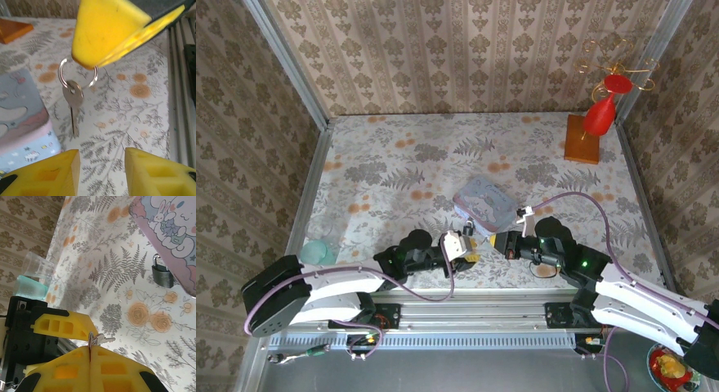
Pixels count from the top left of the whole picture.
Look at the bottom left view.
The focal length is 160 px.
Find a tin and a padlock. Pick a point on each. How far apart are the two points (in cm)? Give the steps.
Tin: pixel (184, 245), depth ≈ 15.6 cm
Padlock: pixel (161, 275), depth ≈ 21.9 cm
Offset across the image ≈ 2.4 cm
Depth offset = 21.9 - 15.6 = 6.3 cm
Total distance = √(offset across the image² + depth offset²) = √(2.4² + 6.3²) = 6.7 cm
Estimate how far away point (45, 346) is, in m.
0.19
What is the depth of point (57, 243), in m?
0.60
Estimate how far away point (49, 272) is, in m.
0.56
